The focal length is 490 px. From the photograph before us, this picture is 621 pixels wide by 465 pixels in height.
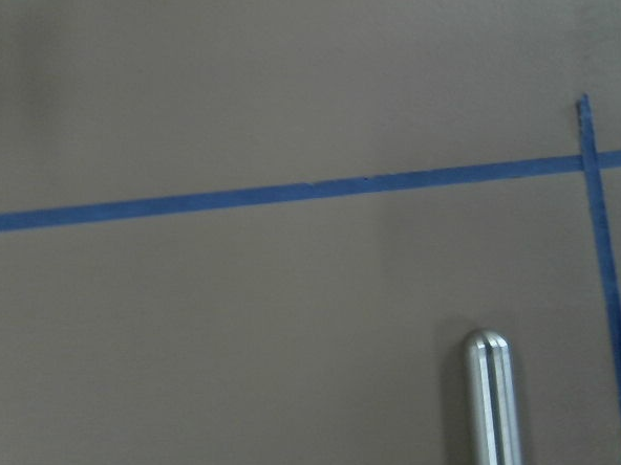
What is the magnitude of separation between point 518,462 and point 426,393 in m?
0.063

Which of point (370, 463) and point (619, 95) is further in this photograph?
point (619, 95)

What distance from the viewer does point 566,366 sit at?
0.273 meters

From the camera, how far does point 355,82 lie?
0.280 metres

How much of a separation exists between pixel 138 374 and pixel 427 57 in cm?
23.9

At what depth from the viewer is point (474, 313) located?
27.3cm

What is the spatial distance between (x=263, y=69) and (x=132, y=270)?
0.133 meters

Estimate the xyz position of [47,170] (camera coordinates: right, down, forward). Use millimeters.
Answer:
(-141, -33, 262)

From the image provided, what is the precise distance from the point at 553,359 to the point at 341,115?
18.2 centimetres

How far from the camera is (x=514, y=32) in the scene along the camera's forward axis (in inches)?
11.45

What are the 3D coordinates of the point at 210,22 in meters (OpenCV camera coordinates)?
(-0.057, -0.119, 0.277)

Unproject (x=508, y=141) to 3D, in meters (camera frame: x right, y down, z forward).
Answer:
(0.115, -0.053, 0.284)

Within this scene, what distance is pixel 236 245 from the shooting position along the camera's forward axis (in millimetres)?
266

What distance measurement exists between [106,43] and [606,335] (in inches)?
12.86

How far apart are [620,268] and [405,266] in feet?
0.419

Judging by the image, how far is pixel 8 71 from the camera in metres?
0.266

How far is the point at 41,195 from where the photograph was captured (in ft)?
0.855

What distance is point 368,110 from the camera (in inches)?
10.99

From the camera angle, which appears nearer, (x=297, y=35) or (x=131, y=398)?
(x=131, y=398)

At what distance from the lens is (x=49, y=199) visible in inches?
10.27

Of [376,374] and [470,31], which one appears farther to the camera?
[470,31]
